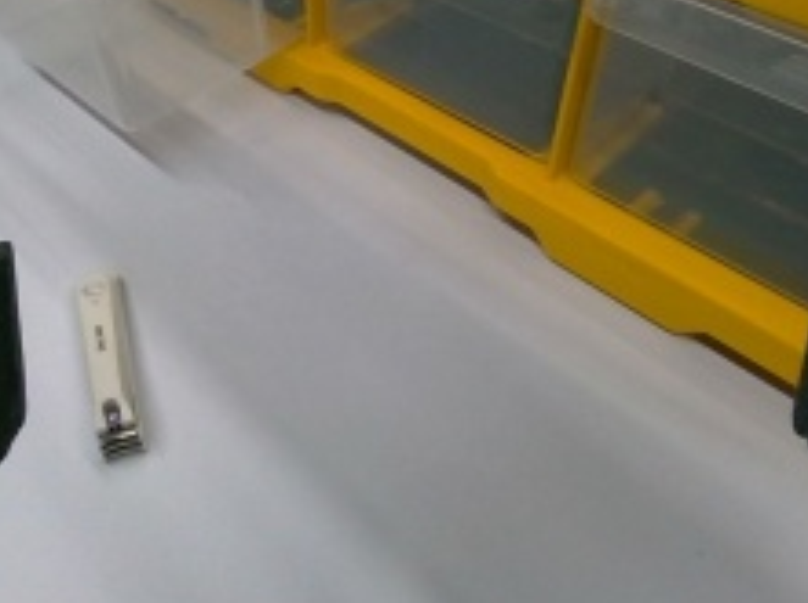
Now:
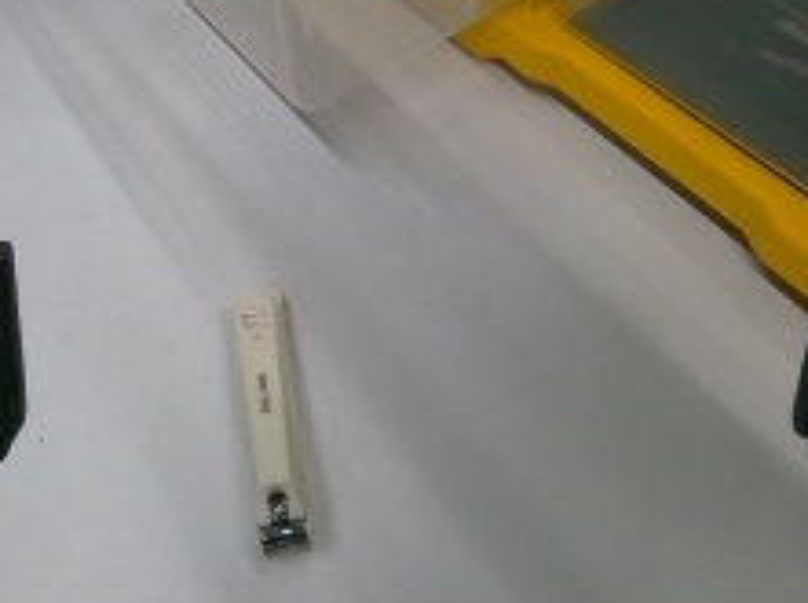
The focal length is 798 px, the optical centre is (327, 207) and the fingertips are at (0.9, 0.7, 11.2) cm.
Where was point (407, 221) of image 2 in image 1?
[222, 212]
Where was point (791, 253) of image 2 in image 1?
[515, 196]
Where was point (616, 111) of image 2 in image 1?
[383, 113]
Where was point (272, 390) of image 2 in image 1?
[107, 336]
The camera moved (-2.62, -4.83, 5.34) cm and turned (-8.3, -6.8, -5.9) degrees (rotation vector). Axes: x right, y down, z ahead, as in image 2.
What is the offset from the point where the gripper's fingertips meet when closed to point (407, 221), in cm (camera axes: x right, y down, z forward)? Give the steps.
In image 1: (222, 212)
Lens distortion: small
With the camera's turn undone = (222, 212) rotated by (8.3, 6.8, 5.9) degrees = (323, 90)
Disparity in y = 90 - 221 = -131 px
Pixels from centre = 90 - 207 = -117 px
Depth = (focal length * move down - pixels from centre * move ahead) / disparity = (798 * (-4.83) - (-117) * 5.34) / (-131) = (-3854.34 - (-624.78)) / (-131) = -3229.56 / (-131) = 24.7 cm
Right of the camera = (x - centre x) * depth / focal length = (407 - 327) * 24.7 / 798 = 2.5 cm
Down from the camera = (y - centre y) * depth / focal length = (221 - 207) * 24.7 / 798 = 0.4 cm
Offset = (right, down, depth) - fingertips = (2.5, 0.4, 24.7) - (0.9, 0.7, 11.2) = (1.6, -0.3, 13.5) cm
Between the fingers? no
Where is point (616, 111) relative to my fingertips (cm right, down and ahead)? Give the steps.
In image 1: (383, 113)
Lens distortion: small
With the camera's turn undone = (383, 113) rotated by (8.3, 6.8, 5.9) degrees = (498, 2)
Disparity in x = 498 - 616 = -118 px
Pixels from centre = 498 - 327 = 171 px
Depth = (focal length * move right - pixels from centre * move ahead) / disparity = (798 * (-2.62) - 171 * 5.34) / (-118) = (-2090.76 - 913.14) / (-118) = -3003.9 / (-118) = 25.5 cm
Right of the camera = (x - centre x) * depth / focal length = (616 - 327) * 25.5 / 798 = 9.2 cm
Down from the camera = (y - centre y) * depth / focal length = (111 - 207) * 25.5 / 798 = -3.1 cm
Offset = (right, down, depth) - fingertips = (9.2, -3.1, 25.5) - (0.9, 0.7, 11.2) = (8.3, -3.8, 14.3) cm
Between the fingers? no
